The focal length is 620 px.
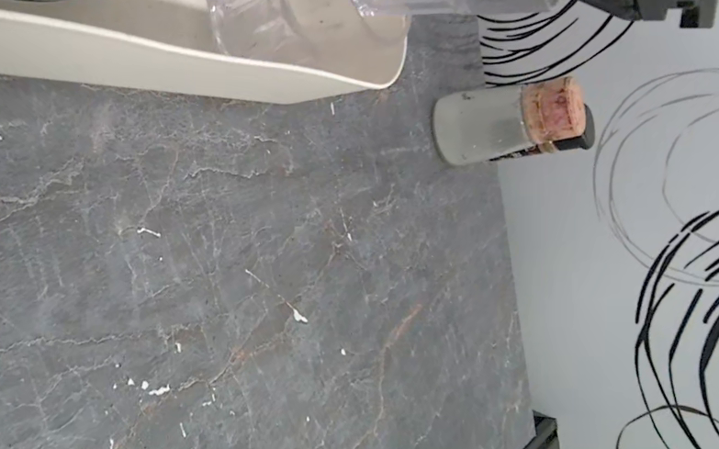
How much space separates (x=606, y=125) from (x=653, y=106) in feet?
0.145

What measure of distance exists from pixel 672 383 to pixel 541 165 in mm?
245

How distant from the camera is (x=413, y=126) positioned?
0.585 metres

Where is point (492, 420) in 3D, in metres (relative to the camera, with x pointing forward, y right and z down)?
(0.661, 0.116, 0.174)

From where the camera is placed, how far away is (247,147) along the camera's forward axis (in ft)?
1.232

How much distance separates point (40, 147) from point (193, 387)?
0.465 ft

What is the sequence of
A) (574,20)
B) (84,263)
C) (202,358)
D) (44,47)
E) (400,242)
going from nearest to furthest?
(44,47) → (84,263) → (202,358) → (400,242) → (574,20)

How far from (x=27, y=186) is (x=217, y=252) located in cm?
12.4

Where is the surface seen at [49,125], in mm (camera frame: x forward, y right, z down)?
(251, -139, -41)

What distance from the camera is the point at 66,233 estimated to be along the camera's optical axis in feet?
0.837

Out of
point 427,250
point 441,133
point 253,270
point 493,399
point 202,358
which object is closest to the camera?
point 202,358

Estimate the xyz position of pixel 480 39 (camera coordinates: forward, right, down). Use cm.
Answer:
(81.5, 13.7, -21.4)

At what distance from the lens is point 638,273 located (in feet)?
2.510

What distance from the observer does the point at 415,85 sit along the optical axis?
1.965 feet

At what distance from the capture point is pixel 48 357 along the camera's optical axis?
0.796ft

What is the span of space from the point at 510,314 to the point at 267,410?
0.424 metres

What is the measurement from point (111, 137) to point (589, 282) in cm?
62.6

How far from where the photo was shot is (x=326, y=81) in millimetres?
320

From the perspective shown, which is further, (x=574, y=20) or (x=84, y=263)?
(x=574, y=20)

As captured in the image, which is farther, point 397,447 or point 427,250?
point 427,250

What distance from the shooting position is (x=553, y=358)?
0.808 meters

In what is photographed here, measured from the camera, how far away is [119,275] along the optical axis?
280 millimetres

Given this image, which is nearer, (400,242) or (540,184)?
(400,242)
